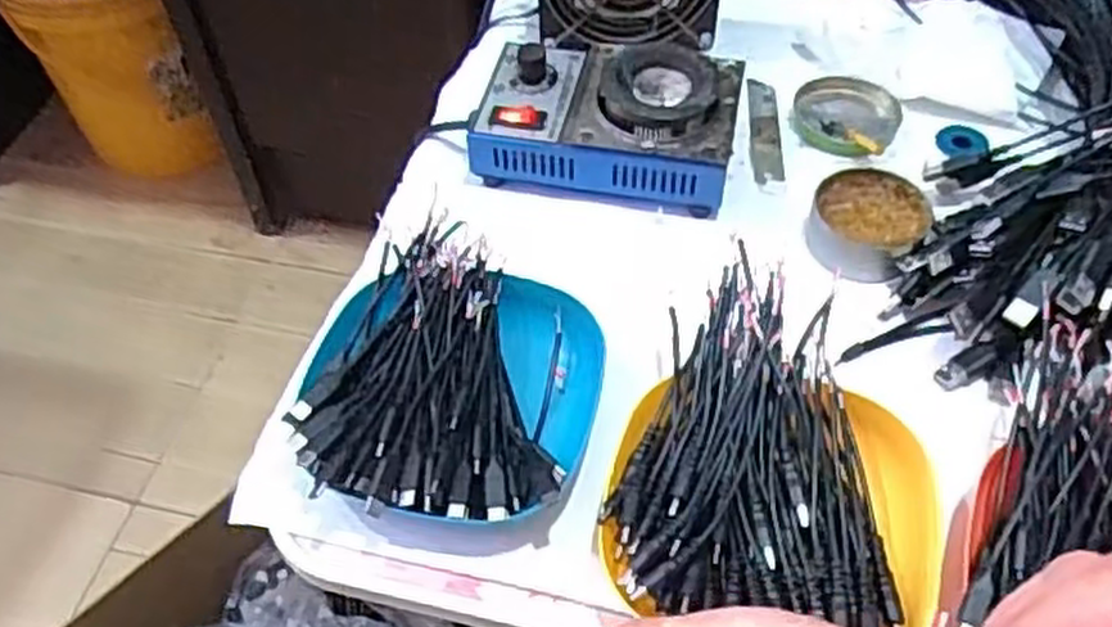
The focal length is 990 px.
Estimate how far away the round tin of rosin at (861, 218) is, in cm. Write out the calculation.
Edges: (804, 224), (933, 224)
Real span ≈ 7.2 cm
Span in pixels = 933 - 804 = 129 px
Depth = focal length × real span / span in pixels = 990 × 7.2 / 129 = 55.3 cm
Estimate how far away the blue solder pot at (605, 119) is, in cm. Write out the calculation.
Edges: (470, 117), (731, 155)
Real span ≈ 15.6 cm
Span in pixels = √((731 - 470)² + (155 - 117)²) = 264 px
Depth = focal length × real span / span in pixels = 990 × 15.6 / 264 = 58.5 cm
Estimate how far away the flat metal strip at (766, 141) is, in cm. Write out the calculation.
Edges: (755, 79), (767, 189)
Real span ≈ 7.0 cm
Span in pixels = √((767 - 755)² + (189 - 79)²) = 111 px
Depth = focal length × real span / span in pixels = 990 × 7.0 / 111 = 62.4 cm
